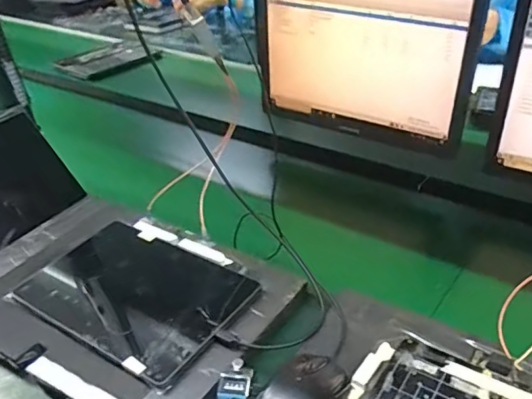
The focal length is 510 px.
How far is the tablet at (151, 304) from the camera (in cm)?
59.7
